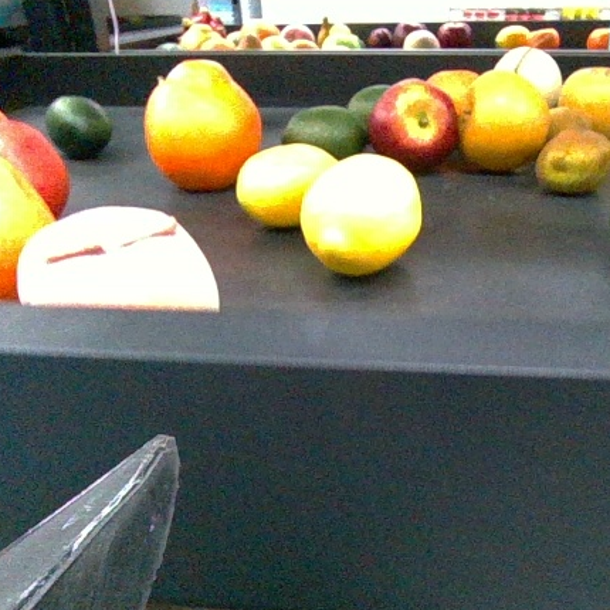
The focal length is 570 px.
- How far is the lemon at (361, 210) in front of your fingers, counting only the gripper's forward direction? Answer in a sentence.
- The approach-axis offset between the TCP and the lemon at (361, 210) is 237 millimetres.
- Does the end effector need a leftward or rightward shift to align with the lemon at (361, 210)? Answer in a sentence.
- From the hand's current position, the lemon at (361, 210) is to the left.
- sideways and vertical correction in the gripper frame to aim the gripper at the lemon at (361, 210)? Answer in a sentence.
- The gripper should go 14 millimetres to the left and 32 millimetres down.
